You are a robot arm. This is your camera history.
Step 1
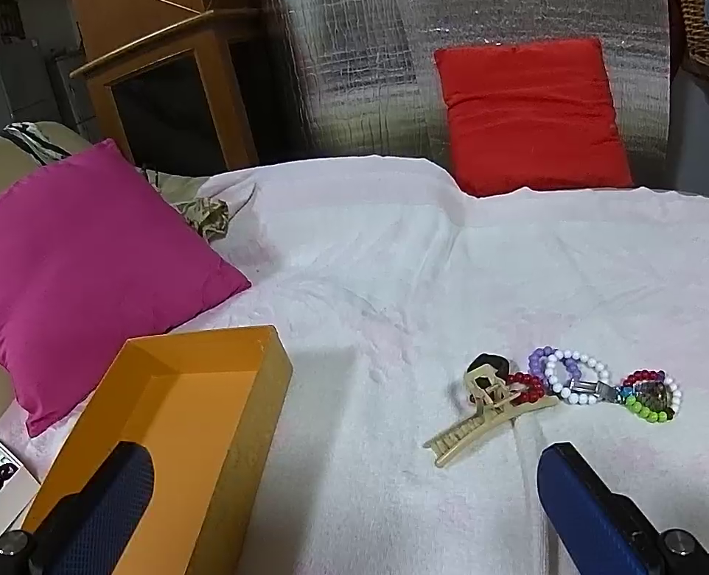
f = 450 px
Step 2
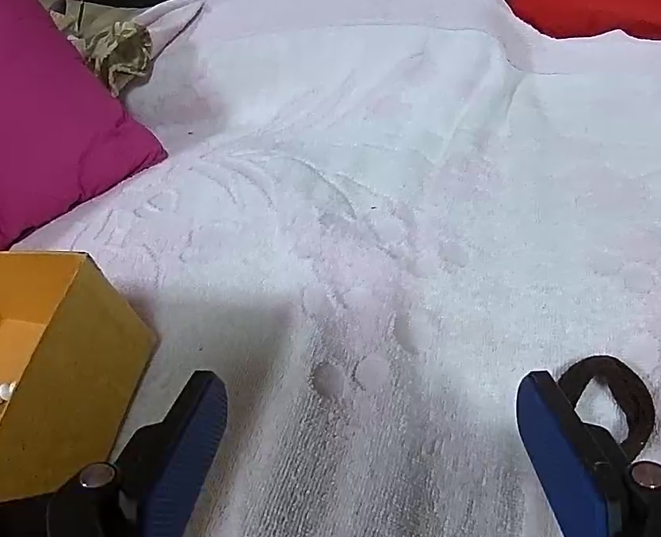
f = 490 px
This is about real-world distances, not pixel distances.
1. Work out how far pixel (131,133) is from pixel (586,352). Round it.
41 cm
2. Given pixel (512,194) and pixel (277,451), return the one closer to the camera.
pixel (277,451)
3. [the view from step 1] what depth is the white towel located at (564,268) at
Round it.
55 cm
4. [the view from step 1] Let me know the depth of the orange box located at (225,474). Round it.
31 cm
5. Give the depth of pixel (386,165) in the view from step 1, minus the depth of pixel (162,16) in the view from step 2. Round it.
29 cm
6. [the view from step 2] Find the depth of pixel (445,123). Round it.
34 cm
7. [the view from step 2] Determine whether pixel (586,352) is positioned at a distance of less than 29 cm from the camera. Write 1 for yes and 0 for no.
1
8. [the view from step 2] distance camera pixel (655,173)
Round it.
25 cm
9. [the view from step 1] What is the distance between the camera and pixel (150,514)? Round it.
35 cm
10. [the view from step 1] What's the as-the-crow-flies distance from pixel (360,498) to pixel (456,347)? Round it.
19 cm
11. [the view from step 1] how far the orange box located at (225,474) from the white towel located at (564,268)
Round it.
47 cm
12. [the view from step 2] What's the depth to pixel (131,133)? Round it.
42 cm
